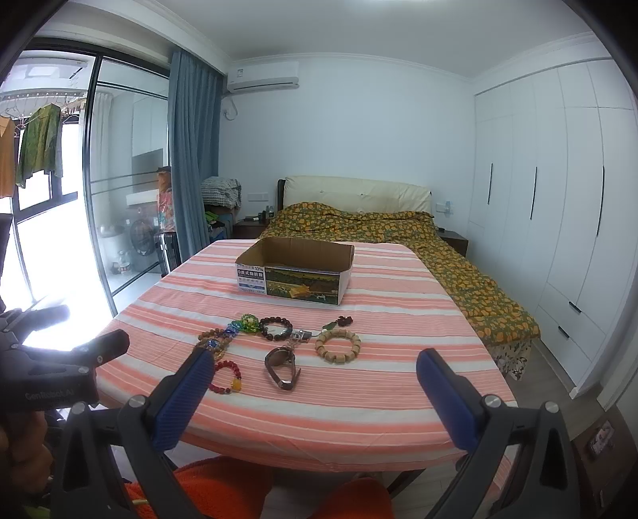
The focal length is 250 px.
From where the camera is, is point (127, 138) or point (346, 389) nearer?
point (346, 389)

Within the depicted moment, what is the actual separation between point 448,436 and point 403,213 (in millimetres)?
2541

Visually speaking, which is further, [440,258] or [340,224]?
[340,224]

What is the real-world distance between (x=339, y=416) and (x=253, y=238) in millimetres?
2640

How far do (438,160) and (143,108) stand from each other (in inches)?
145.62

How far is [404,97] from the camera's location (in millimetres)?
2307

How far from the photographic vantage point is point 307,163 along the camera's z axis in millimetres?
2688

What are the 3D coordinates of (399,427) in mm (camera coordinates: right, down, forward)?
(114, 231, 268)

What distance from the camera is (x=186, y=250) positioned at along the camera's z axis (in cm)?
200.6

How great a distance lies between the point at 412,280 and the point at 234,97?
2.997 meters

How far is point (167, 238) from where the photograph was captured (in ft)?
6.223

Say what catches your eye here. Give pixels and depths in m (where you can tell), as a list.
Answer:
- dark strap wristwatch (281, 367): 0.386 m
- pale wooden bead bracelet (338, 345)

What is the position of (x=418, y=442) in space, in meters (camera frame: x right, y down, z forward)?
(0.136, 0.242, 0.240)

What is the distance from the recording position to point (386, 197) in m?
2.587

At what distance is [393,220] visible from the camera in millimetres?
2490

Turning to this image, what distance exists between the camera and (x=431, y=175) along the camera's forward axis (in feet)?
8.556

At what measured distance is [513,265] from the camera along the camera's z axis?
181.0 centimetres

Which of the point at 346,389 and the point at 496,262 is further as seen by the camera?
the point at 496,262
